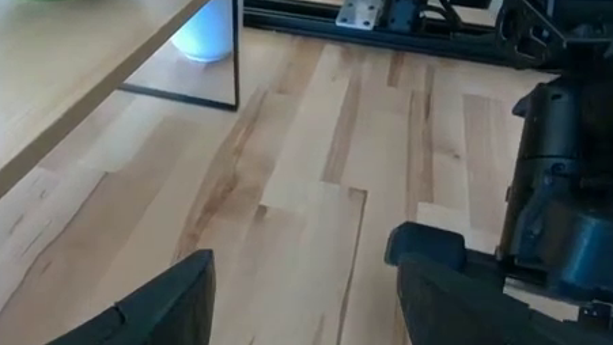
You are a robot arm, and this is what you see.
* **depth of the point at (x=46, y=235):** 32.7cm
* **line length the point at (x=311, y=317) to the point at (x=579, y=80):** 21.5cm
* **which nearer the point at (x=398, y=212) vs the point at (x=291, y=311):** The point at (x=291, y=311)
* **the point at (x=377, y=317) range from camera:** 30.4cm
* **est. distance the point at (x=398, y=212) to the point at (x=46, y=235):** 28.7cm
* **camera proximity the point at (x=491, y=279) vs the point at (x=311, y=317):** The point at (x=491, y=279)
